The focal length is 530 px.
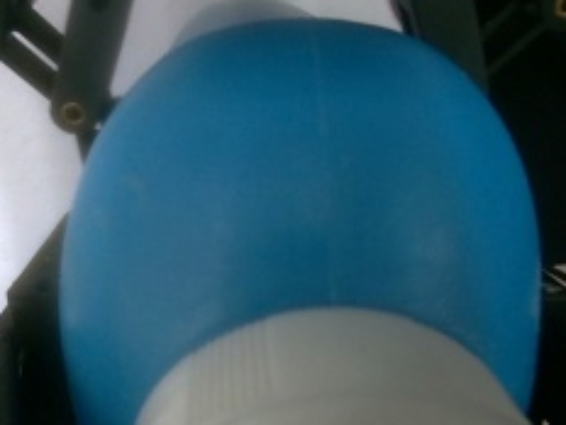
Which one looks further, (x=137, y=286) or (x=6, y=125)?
(x=6, y=125)

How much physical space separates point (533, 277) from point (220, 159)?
2.03 inches

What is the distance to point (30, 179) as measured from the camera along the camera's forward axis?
0.814ft

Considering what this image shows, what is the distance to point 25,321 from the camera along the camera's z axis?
0.282 ft

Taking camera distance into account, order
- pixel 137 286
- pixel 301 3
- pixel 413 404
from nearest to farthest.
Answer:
pixel 413 404 < pixel 137 286 < pixel 301 3

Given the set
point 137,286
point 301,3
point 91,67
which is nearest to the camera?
point 137,286

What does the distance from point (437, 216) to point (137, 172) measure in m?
0.044

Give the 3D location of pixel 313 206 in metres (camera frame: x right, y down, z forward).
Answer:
(0.004, -0.001, 0.075)

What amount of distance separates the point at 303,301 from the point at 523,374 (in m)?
0.038

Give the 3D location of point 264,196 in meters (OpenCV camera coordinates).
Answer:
(-0.003, -0.002, 0.075)

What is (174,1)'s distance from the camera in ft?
0.740

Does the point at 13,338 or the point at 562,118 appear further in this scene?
the point at 562,118

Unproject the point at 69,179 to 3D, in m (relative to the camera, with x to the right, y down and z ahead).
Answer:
(-0.105, -0.016, 0.250)

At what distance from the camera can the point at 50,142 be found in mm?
243

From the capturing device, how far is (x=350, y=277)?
2.93 inches

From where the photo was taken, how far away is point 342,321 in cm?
6.7

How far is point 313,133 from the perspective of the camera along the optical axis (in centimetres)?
7.7

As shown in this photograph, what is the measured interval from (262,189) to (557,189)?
1.154 ft

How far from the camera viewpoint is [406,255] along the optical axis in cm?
7.6

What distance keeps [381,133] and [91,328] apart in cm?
5.2

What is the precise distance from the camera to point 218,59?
82 millimetres

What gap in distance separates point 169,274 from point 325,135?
3.0 cm

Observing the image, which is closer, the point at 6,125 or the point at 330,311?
the point at 330,311
